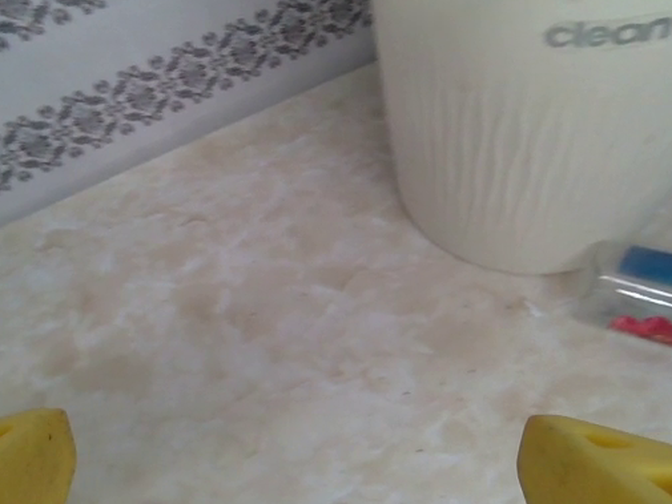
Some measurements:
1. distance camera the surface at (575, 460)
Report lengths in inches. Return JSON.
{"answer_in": 3.2}
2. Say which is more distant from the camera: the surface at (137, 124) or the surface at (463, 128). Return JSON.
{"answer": "surface at (137, 124)"}
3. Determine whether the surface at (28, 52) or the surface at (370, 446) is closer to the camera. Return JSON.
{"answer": "surface at (370, 446)"}
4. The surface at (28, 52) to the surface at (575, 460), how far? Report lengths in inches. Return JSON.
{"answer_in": 20.9}
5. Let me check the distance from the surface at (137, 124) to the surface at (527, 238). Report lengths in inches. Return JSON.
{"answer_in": 16.2}
